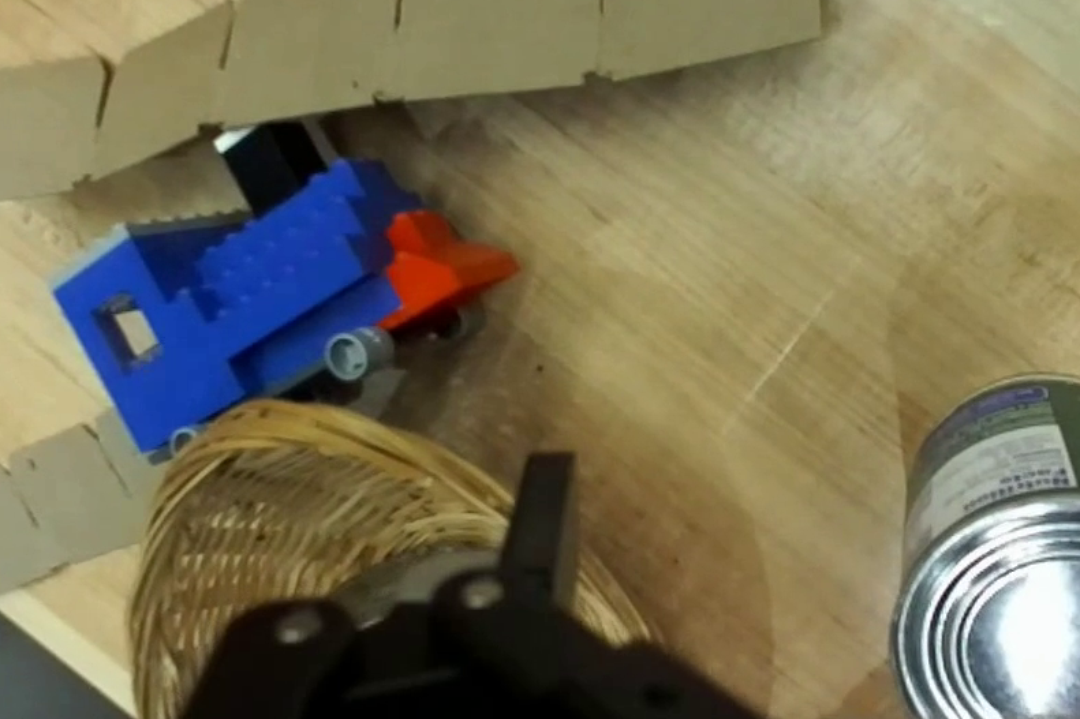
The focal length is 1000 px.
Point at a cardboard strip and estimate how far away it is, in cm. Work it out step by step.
Location: (500, 0)
Edges: (400, 22), (600, 5)
Size in pixels = sqrt((600 - 400)^2 + (22 - 5)^2) = 201 px
Physical size: about 5.0 cm
Distance from the camera = focal length * physical size / size in pixels = 1000 * 5.0 / 201 = 24.9 cm
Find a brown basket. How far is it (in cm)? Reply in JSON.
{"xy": [306, 494], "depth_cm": 27.7}
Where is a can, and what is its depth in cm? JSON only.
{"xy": [1028, 644], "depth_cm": 18.2}
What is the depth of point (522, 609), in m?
0.111
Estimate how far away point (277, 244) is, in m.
0.245
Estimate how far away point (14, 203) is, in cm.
31.7
